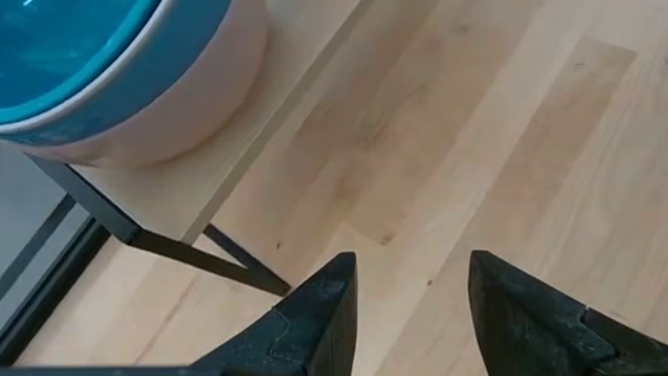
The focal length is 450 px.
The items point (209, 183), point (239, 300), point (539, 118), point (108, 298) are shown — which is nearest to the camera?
point (209, 183)

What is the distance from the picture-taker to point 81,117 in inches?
7.82

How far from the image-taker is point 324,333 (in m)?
0.066

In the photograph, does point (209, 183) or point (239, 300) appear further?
point (239, 300)

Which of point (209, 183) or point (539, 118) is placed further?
point (539, 118)

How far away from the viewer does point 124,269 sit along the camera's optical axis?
0.451 meters

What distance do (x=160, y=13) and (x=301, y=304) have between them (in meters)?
0.156

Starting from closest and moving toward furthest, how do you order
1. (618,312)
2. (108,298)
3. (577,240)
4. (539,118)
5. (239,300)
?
1. (618,312)
2. (577,240)
3. (539,118)
4. (239,300)
5. (108,298)

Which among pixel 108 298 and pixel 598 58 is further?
pixel 108 298

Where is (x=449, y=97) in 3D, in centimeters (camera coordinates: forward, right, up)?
(40.1, 10.6, 8.2)

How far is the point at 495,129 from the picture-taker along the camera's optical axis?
14.78 inches

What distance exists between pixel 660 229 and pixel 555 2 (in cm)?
22.9

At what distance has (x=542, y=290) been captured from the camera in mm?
79

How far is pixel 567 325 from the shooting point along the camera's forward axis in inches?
2.55

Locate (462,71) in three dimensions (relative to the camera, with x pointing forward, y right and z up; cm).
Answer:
(40.7, 11.9, 10.8)

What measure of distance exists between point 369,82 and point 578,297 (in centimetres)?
26.5

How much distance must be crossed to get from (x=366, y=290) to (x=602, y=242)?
7.26 inches

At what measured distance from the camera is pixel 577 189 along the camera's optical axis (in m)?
0.334

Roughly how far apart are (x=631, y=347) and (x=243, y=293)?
1.207 ft

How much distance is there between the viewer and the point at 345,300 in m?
0.080

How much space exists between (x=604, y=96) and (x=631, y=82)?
0.079 feet

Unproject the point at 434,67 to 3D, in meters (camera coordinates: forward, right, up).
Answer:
(0.419, 0.095, 0.114)

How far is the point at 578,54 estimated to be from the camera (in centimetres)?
37.5
